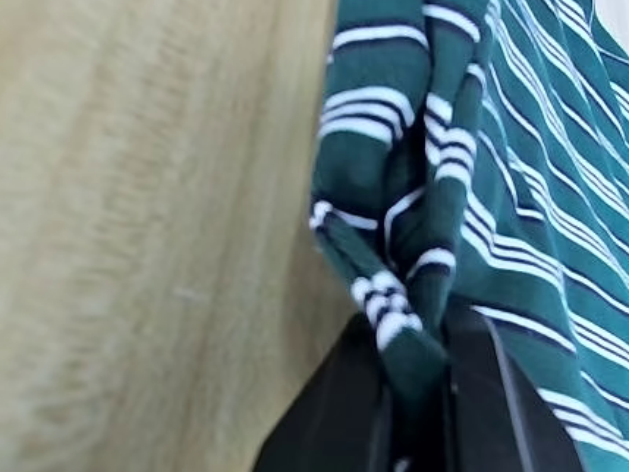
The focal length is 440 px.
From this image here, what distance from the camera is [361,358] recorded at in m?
0.067

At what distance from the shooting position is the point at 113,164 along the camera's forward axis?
0.097m

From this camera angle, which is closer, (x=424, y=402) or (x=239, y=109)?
(x=424, y=402)

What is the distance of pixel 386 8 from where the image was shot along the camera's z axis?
0.110 meters

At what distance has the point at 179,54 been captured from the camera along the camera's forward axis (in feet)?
0.354

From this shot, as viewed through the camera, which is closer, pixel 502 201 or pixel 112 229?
pixel 112 229

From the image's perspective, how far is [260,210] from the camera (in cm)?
10.4

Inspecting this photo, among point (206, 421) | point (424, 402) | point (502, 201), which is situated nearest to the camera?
point (424, 402)

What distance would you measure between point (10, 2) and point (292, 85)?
56 millimetres

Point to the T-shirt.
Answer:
(408, 290)

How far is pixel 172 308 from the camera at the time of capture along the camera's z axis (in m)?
0.092

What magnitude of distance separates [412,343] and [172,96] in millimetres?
75

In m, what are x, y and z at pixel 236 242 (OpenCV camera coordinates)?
(-0.017, 0.002, 0.100)

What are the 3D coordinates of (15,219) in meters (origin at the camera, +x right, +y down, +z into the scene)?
(-0.052, -0.003, 0.086)

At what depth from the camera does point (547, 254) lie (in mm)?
133

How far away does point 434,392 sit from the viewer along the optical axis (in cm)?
6.5

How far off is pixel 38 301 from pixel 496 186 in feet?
0.360

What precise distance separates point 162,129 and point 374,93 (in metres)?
0.046
